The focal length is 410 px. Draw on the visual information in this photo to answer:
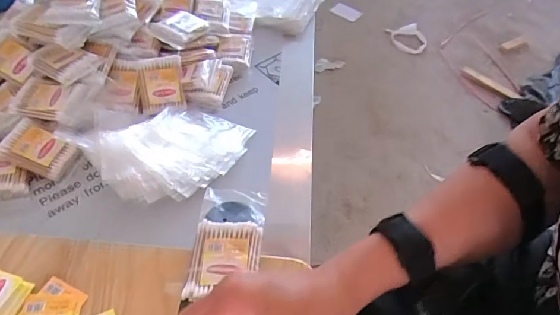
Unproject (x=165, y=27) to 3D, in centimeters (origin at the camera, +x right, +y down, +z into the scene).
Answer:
(-16.1, -18.3, 59.0)

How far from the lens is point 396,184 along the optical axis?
111.3 centimetres

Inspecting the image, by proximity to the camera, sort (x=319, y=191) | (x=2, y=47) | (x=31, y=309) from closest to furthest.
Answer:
(x=31, y=309) → (x=2, y=47) → (x=319, y=191)

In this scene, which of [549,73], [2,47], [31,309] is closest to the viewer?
[31,309]

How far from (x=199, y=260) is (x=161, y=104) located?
262 mm

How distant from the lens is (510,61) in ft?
4.985

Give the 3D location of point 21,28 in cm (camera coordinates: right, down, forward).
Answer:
(-31.7, -15.8, 51.7)

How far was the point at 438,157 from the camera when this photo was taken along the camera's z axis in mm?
1228

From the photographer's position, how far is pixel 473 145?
127.2cm

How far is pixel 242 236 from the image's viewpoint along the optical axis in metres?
0.377

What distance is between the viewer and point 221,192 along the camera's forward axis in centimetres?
41.8

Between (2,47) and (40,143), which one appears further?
(2,47)

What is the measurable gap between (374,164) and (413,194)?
0.135 meters

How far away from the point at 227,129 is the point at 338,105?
0.786m

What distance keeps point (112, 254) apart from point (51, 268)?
0.051 metres

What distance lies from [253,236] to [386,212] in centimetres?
74.3

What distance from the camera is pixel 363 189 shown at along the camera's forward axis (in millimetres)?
1088

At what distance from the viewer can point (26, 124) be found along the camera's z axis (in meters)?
0.494

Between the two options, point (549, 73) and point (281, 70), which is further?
point (549, 73)

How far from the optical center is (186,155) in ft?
1.620

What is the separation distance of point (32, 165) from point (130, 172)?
0.382 ft

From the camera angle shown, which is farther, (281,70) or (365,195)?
(365,195)

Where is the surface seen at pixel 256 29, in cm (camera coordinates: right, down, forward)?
(-3.8, -21.0, 68.7)
